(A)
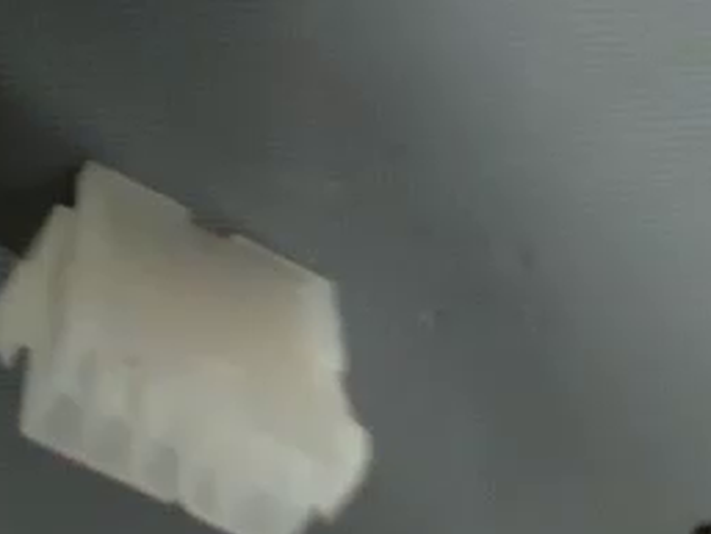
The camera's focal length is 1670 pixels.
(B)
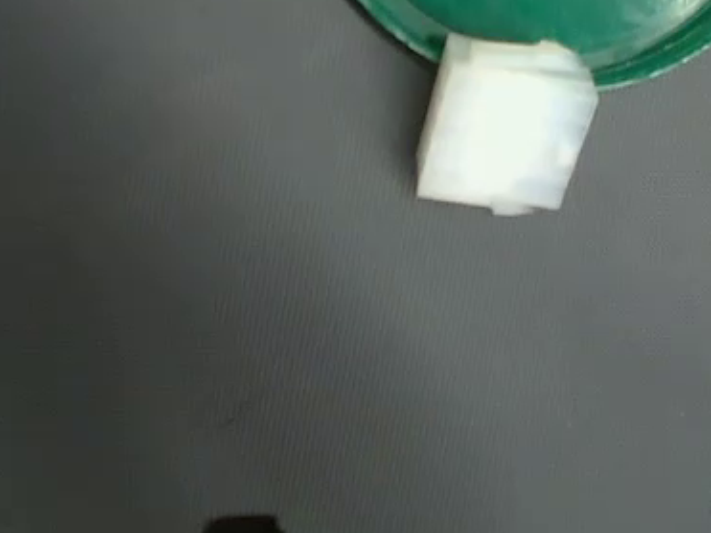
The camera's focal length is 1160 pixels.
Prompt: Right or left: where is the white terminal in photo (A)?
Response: left

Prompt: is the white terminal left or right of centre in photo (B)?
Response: right

